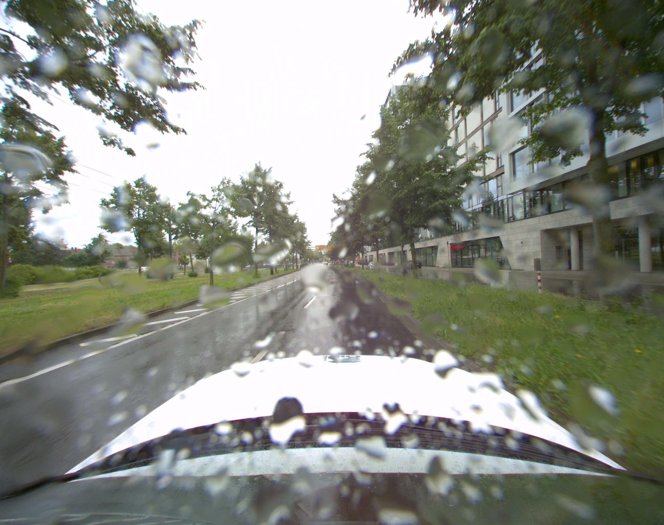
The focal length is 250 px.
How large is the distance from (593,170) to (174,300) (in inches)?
496

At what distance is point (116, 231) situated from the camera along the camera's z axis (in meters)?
22.2

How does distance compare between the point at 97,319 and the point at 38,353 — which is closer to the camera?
the point at 38,353

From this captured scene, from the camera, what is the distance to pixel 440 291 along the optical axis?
361 inches

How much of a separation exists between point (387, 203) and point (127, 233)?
75.0 ft

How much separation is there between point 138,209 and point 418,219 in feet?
82.2

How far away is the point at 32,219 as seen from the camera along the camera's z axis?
23.5 m

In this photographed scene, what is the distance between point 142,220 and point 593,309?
3171 cm

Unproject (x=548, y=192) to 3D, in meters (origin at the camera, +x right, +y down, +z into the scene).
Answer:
(17.42, -5.58, 20.44)

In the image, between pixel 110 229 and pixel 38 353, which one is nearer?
pixel 38 353

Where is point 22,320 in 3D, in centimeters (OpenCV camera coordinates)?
(-915, 170, 725)

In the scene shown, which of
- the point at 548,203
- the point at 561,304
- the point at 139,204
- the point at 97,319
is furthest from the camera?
the point at 139,204

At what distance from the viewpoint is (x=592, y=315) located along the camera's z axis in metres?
4.62

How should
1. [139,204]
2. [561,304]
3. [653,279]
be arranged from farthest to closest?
[139,204]
[653,279]
[561,304]

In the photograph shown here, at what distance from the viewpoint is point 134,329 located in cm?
626

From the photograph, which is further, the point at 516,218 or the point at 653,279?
the point at 516,218

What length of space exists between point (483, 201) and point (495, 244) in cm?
519

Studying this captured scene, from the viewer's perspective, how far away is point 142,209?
73.6ft

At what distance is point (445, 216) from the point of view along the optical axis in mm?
14236

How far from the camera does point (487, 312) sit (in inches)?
224

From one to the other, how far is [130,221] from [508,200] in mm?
35765

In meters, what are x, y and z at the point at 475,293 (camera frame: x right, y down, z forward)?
(4.06, 0.93, 7.24)

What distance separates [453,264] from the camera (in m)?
35.9
